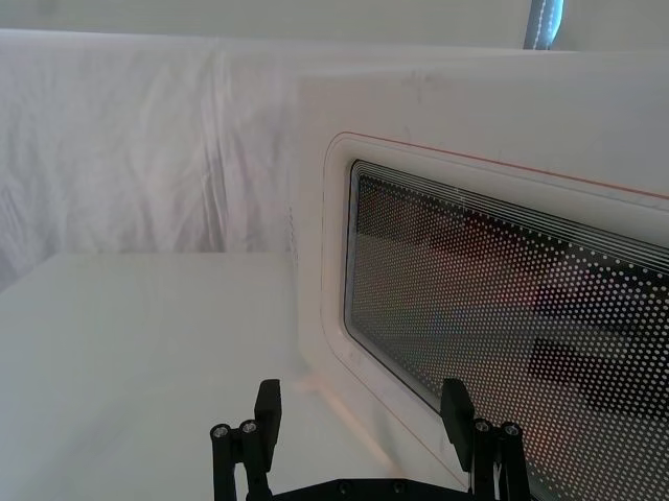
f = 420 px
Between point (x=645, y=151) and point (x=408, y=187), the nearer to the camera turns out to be point (x=645, y=151).
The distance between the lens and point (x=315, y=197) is 29.4 centimeters.
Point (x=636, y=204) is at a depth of 12.4 centimeters.
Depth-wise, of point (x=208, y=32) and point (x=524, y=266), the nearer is point (x=524, y=266).
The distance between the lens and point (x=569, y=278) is 15.6 centimeters.
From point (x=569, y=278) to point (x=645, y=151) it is 5.4 centimeters.
